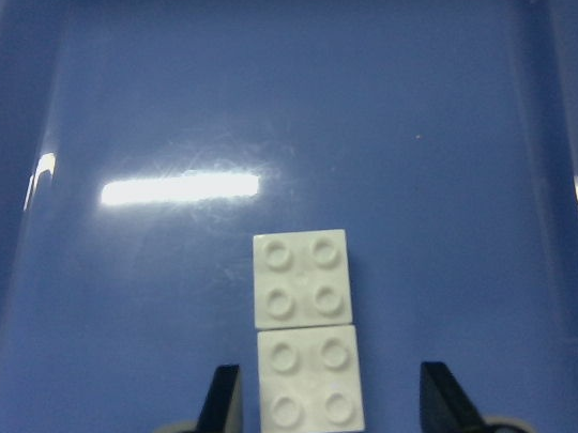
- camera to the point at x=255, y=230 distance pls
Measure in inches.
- 8.4 inches
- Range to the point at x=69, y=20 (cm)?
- 24.6 centimetres
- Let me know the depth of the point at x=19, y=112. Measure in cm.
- 23.2 centimetres
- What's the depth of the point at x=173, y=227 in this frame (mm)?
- 214 millimetres
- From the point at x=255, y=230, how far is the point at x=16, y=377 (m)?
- 0.111 metres
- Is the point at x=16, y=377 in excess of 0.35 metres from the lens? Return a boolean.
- False
